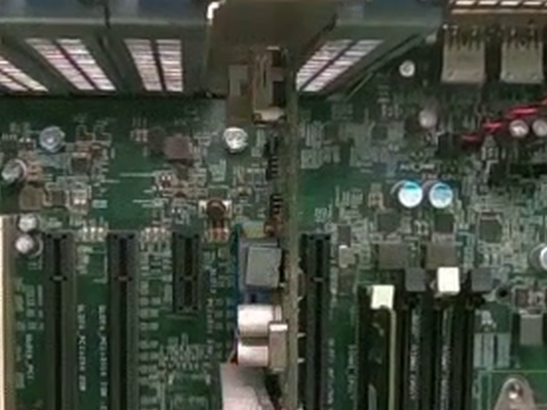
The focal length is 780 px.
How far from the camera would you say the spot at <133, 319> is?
9.7 inches, roughly.
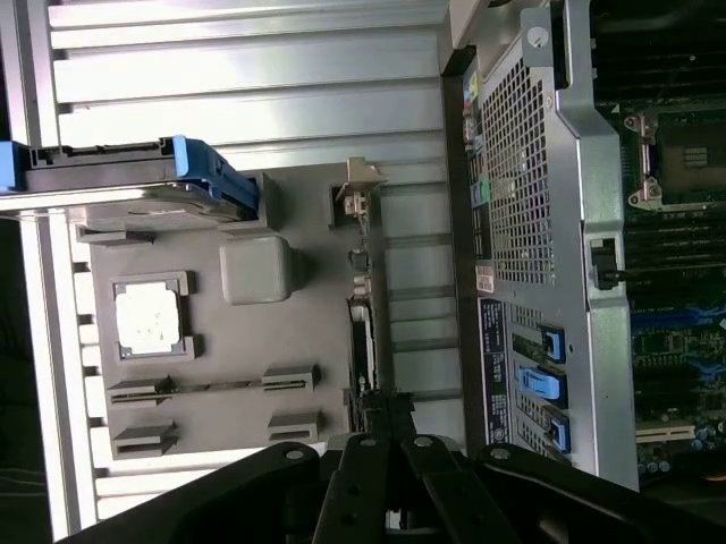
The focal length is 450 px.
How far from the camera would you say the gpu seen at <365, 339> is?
10.2 inches, roughly.
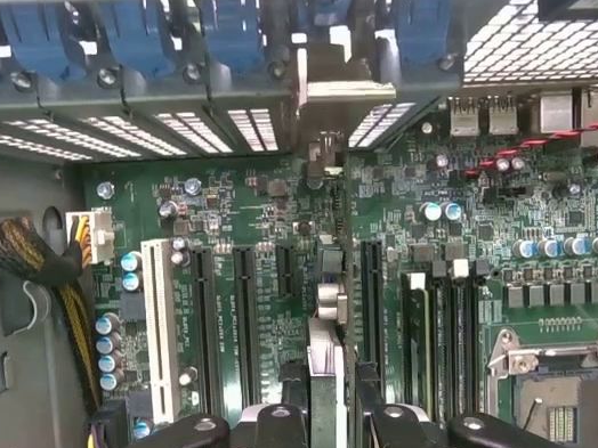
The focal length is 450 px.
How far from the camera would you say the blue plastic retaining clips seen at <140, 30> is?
3.7 inches, roughly.
